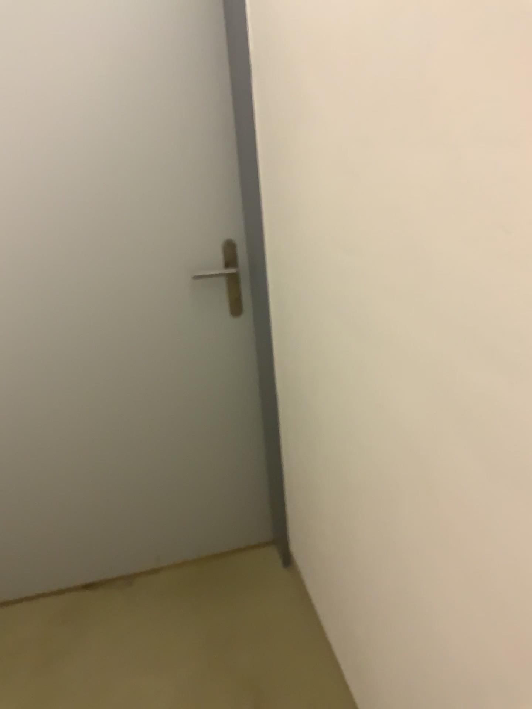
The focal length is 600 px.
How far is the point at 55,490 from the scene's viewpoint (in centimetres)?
186

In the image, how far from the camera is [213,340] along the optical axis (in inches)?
71.3

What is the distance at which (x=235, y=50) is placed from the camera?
5.03 feet

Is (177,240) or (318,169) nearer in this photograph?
(318,169)

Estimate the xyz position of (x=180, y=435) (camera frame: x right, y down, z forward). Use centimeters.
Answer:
(-27, 28, 190)

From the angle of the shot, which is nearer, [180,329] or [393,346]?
[393,346]

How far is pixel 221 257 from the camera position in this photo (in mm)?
1720

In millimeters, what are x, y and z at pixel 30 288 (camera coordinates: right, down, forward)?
(-640, -160, 1631)

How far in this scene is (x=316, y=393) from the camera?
4.39 feet

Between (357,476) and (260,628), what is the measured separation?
867 mm

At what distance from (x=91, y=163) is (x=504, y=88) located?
122cm

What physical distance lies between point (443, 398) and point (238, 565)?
1.46 m

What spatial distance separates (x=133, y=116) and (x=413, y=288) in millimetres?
1040

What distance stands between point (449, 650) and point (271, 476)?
3.77 feet

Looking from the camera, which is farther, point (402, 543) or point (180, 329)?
point (180, 329)

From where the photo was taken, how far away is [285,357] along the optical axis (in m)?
1.56

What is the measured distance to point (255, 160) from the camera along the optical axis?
5.16 ft

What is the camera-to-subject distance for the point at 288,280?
1.43 m

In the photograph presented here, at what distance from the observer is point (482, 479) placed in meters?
0.70

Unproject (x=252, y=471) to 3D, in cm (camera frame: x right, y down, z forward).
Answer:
(-4, 42, 200)

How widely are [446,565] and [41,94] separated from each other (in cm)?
138

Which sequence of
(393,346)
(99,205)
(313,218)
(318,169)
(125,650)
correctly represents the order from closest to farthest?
(393,346), (318,169), (313,218), (99,205), (125,650)

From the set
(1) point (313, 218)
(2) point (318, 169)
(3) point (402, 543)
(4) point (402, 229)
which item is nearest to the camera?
(4) point (402, 229)
